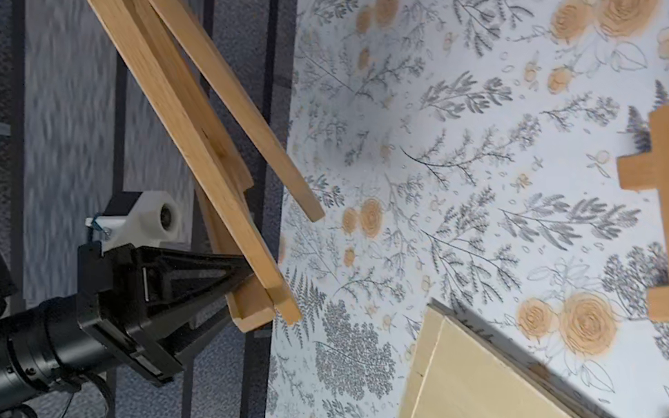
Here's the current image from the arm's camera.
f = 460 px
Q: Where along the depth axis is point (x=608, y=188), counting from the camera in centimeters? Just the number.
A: 28.1
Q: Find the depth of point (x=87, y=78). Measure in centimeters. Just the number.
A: 60.7
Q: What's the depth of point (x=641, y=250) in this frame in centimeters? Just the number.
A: 25.9
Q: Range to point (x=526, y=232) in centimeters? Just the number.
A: 33.1
